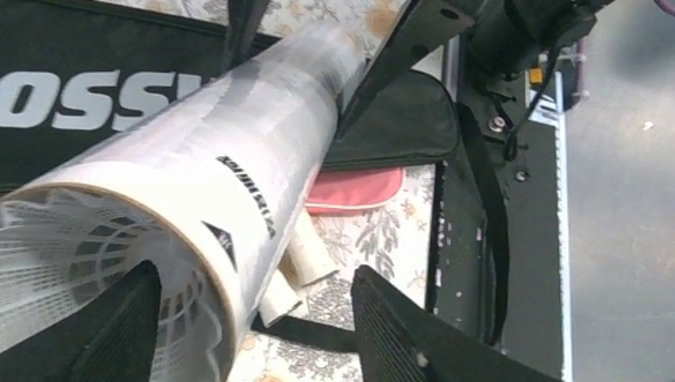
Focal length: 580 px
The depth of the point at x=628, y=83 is 671 mm.
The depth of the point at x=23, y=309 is 130 mm.
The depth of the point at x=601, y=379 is 517 mm.
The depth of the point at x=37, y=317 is 134 mm.
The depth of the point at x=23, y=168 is 363 mm.
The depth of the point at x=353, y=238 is 485 mm.
